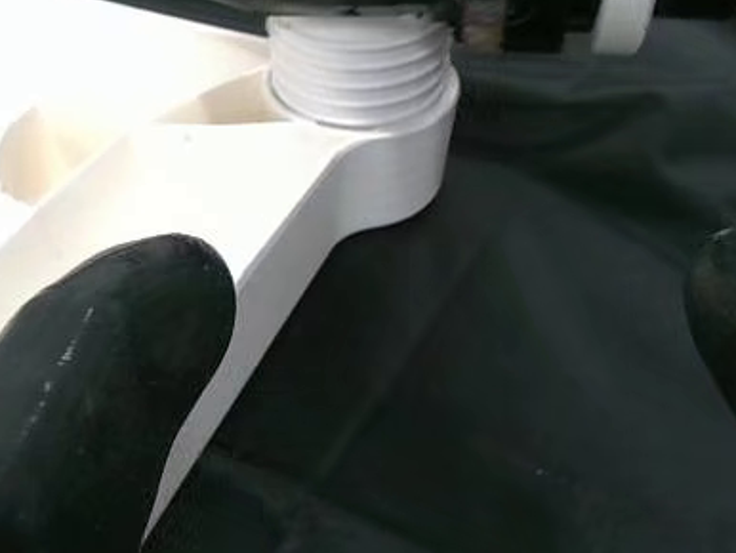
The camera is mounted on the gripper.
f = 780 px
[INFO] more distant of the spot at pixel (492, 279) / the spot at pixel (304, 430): spot at pixel (492, 279)
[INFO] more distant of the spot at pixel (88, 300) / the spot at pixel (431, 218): spot at pixel (431, 218)
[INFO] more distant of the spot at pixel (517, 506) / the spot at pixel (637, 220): spot at pixel (637, 220)
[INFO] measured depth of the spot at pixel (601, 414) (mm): 203
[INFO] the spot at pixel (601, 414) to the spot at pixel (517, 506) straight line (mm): 35
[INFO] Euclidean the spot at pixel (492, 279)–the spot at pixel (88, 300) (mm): 170
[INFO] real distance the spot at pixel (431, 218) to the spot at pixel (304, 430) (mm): 84
